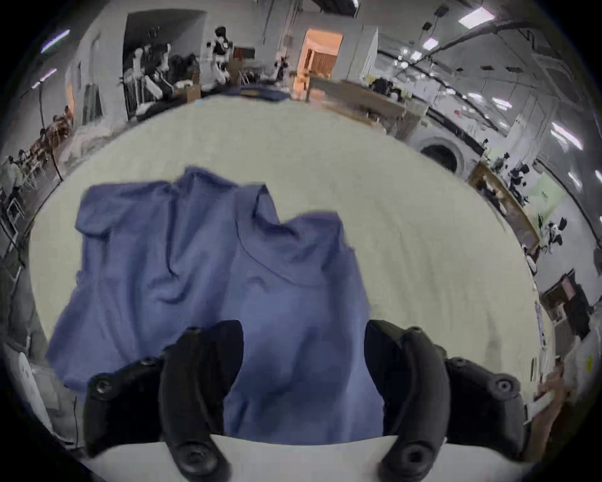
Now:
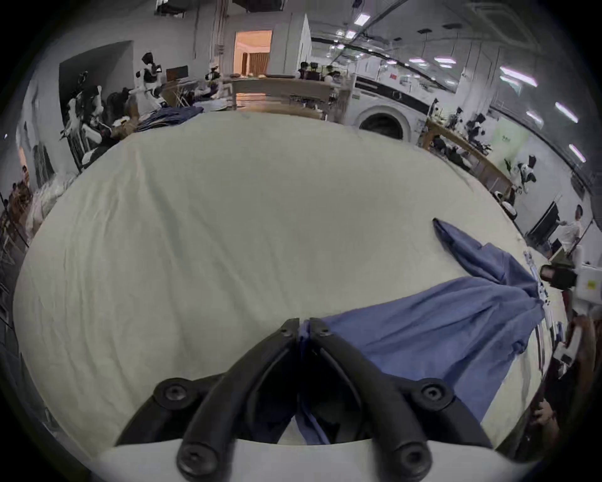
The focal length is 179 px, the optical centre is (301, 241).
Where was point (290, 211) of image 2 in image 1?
[407, 214]
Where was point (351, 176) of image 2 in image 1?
[434, 200]
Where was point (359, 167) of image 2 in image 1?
[437, 193]
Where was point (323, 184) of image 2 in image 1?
[420, 200]
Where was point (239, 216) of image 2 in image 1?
[377, 207]
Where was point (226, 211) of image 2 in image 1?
[366, 199]
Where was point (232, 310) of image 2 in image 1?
[390, 276]
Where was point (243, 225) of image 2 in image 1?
[382, 214]
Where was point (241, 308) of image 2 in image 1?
[396, 276]
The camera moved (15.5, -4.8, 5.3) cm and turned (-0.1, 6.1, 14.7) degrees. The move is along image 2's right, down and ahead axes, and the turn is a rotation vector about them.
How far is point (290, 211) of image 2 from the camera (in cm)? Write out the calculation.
Same point in image 1: (407, 214)
Lens distortion: too large to triangulate
Depth ≈ 24.3 cm
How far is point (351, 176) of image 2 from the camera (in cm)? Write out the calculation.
Same point in image 1: (434, 200)
Lens distortion: too large to triangulate
Depth ≈ 33.7 cm
